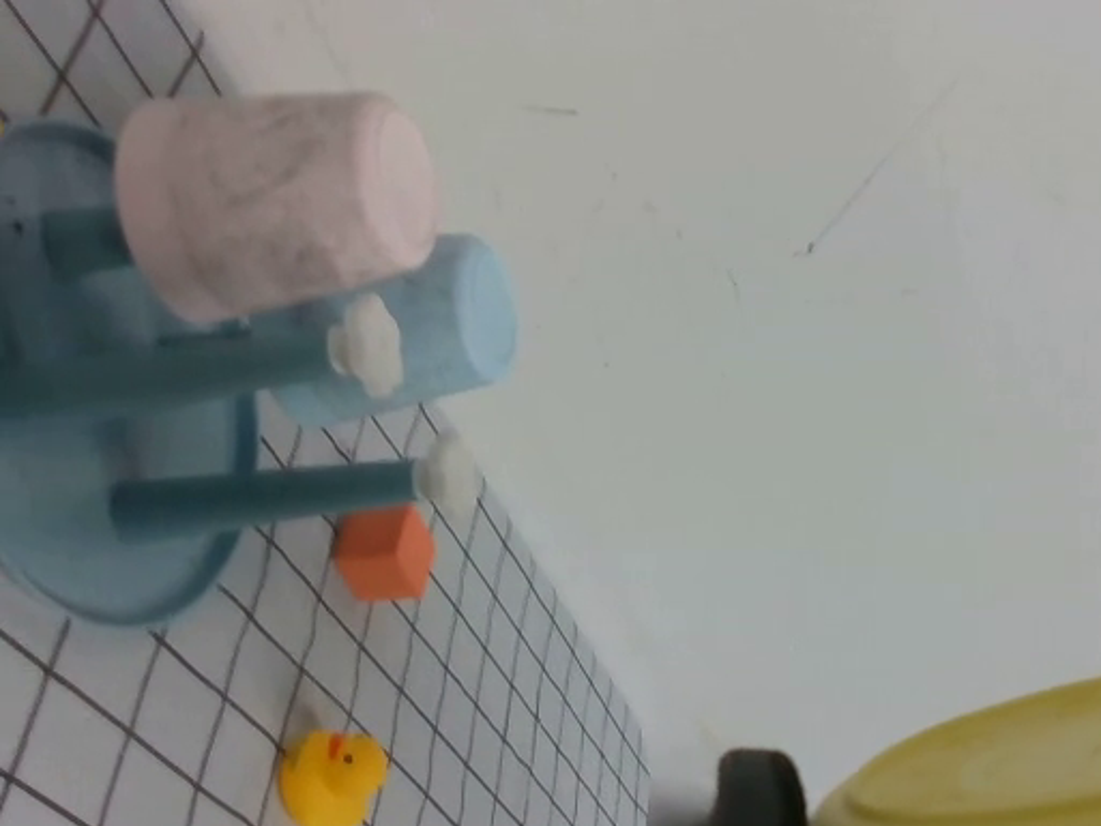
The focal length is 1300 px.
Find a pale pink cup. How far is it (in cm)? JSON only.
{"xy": [269, 202], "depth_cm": 43.8}
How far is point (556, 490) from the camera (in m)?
0.881
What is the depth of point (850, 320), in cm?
72.9
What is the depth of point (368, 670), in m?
0.679
